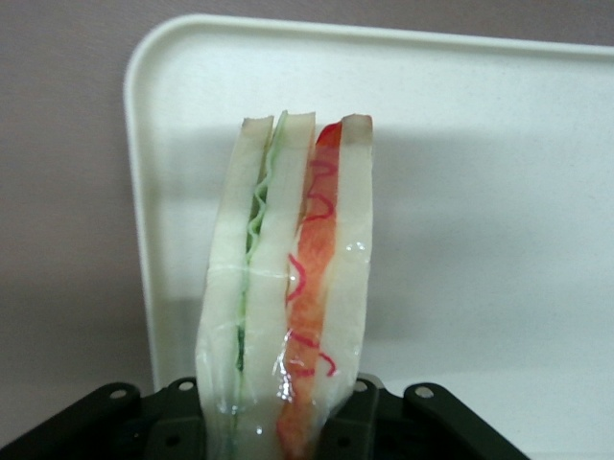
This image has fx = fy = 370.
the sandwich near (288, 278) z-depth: 105 millimeters
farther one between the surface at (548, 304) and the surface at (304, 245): The surface at (548, 304)
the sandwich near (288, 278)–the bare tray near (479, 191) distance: 128 millimeters
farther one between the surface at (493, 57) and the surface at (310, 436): The surface at (493, 57)
